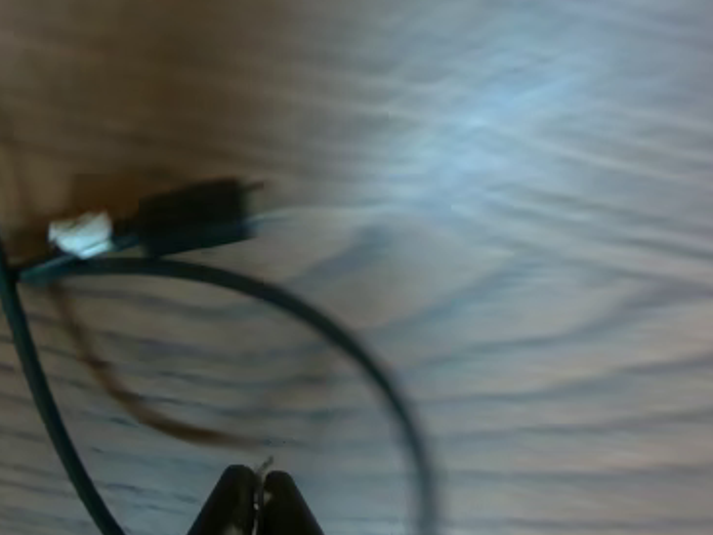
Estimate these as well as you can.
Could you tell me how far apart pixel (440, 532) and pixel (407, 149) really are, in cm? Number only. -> 8.7
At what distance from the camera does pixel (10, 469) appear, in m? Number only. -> 0.135
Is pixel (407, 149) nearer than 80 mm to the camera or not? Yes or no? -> no
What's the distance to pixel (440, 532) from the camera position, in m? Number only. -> 0.148
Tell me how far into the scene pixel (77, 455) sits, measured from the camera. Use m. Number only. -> 0.135
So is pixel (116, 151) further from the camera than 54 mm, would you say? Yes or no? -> yes
